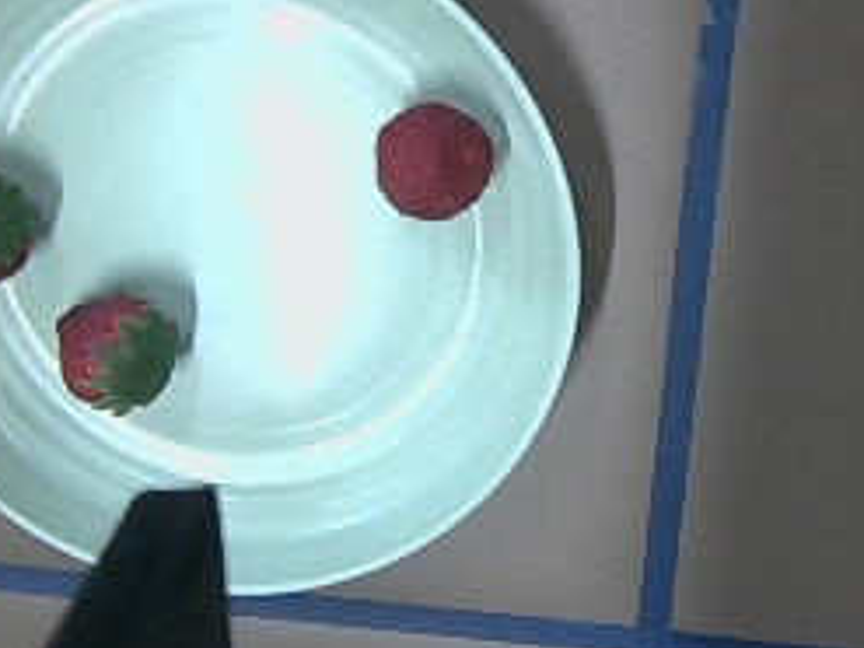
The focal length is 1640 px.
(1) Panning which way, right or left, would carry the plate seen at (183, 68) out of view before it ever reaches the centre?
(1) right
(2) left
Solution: 1
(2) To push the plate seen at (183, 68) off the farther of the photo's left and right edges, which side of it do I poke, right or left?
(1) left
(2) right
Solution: 1
